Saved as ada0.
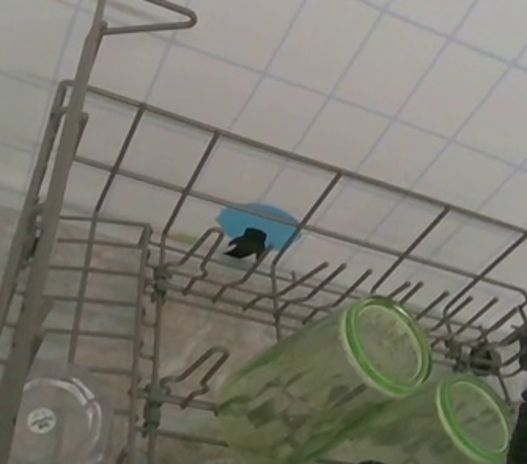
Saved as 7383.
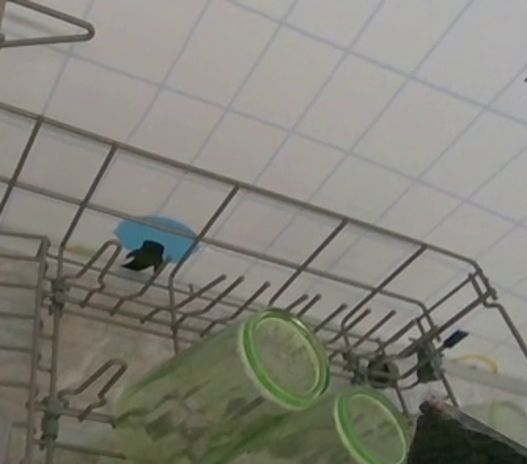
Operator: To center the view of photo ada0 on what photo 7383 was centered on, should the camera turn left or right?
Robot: Right.
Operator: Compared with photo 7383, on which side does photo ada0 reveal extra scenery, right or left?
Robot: Left.
